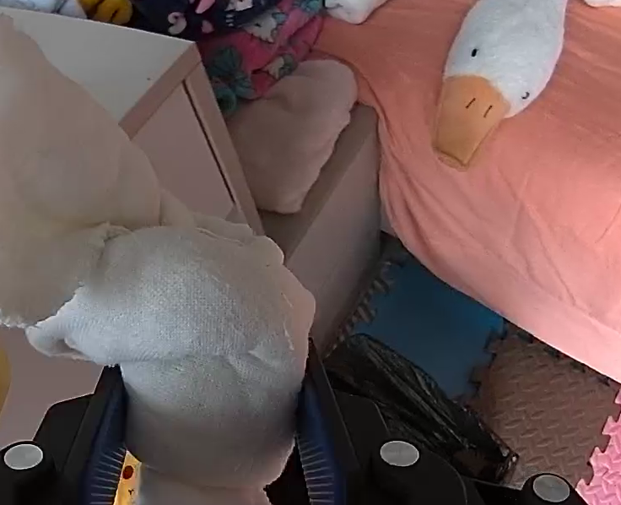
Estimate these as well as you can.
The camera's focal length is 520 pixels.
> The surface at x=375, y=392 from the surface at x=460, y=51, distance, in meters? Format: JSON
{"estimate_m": 0.501}
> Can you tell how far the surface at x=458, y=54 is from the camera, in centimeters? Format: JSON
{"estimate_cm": 58.6}
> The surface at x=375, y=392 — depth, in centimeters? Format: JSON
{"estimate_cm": 78.0}
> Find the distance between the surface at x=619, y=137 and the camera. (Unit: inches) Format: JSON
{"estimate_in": 22.8}
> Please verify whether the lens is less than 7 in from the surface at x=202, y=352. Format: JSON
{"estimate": true}
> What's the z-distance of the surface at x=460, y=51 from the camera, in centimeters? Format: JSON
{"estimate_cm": 58.2}
